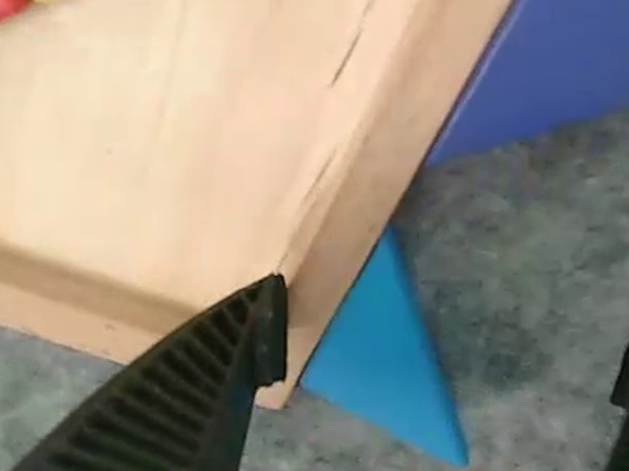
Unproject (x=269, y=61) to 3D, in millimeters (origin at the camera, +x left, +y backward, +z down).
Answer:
(8, -113, -29)

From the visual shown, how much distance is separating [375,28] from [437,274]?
49 mm

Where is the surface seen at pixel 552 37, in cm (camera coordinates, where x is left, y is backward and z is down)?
(-3.7, -10.3, -3.1)

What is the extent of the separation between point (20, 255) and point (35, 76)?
0.118 feet

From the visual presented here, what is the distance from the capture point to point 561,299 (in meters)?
0.132

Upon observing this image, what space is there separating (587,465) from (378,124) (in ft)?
0.312

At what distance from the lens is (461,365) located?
0.466ft

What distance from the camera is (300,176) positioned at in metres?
0.123

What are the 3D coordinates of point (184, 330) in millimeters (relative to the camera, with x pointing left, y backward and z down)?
(21, -110, 15)

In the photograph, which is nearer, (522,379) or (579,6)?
(579,6)

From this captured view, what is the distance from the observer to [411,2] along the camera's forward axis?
0.107 m

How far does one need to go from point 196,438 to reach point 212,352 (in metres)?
0.020

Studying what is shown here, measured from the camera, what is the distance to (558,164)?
4.67 inches

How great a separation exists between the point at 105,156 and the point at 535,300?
8.5 cm

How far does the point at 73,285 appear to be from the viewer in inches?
5.25

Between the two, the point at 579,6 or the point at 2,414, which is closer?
the point at 579,6

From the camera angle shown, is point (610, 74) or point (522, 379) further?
point (522, 379)

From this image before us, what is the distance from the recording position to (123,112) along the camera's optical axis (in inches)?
4.71

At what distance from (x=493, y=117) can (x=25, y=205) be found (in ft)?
0.283

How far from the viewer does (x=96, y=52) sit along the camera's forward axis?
4.52 inches

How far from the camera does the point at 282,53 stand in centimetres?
11.3
